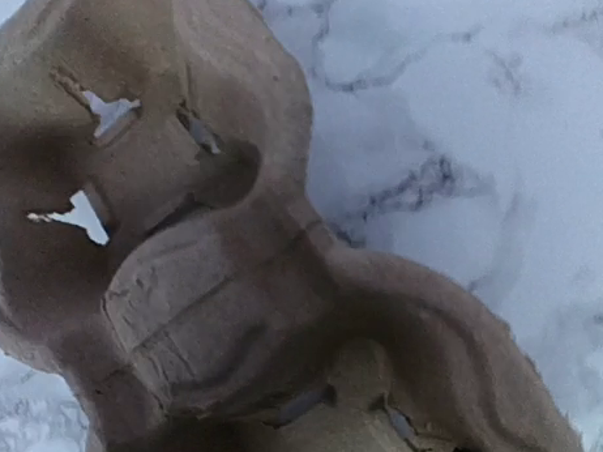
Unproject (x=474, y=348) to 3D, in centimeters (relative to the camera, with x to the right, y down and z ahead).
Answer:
(3.4, 2.3, 8.1)

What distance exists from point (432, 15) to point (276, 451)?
0.145 metres

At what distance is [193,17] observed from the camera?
0.106 meters

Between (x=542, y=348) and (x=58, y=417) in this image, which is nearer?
(x=542, y=348)

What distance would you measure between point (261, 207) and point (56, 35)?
86mm

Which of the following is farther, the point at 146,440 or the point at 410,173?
the point at 410,173

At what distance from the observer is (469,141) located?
12.9cm

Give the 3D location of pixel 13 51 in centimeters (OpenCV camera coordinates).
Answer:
(-8.6, -5.4, 11.0)

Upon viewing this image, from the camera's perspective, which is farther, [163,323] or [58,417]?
[58,417]

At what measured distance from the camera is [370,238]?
0.131m

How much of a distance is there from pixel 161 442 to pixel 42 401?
87 mm

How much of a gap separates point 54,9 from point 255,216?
0.090 meters

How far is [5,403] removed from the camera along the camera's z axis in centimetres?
14.8

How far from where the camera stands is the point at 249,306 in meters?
0.091

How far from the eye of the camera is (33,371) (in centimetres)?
14.6

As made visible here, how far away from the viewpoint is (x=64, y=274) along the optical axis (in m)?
0.116

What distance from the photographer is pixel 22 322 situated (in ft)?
0.324
